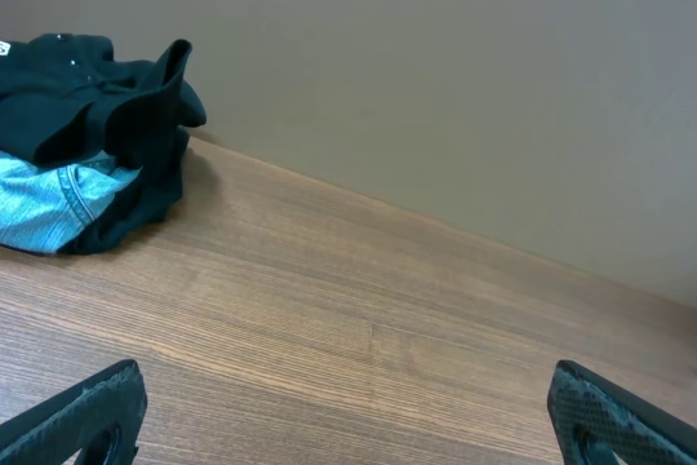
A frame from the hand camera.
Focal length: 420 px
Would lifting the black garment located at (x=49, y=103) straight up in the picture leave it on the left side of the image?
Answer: Yes
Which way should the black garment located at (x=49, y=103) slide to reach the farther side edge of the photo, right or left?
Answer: Right
